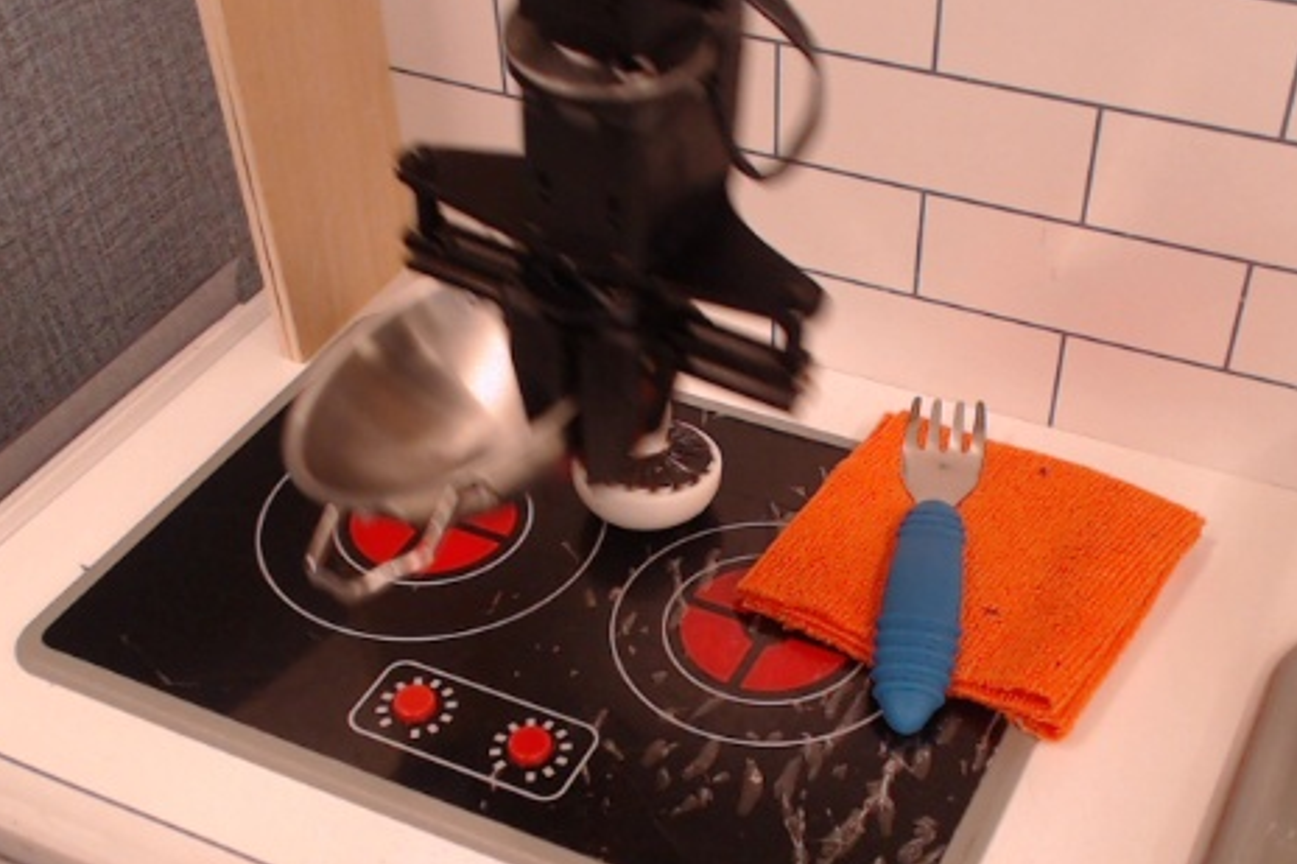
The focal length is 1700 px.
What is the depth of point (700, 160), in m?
0.363
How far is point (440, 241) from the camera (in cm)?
38.8
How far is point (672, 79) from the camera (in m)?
0.323
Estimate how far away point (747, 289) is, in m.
0.356
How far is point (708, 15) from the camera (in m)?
0.319
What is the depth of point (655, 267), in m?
0.359
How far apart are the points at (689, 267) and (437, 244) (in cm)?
6.5
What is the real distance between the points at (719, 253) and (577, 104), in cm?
5.3
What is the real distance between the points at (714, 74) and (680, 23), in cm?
2.5
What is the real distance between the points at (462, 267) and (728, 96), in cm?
7.2
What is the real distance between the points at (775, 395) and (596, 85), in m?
0.078
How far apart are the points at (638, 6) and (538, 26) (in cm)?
2.4
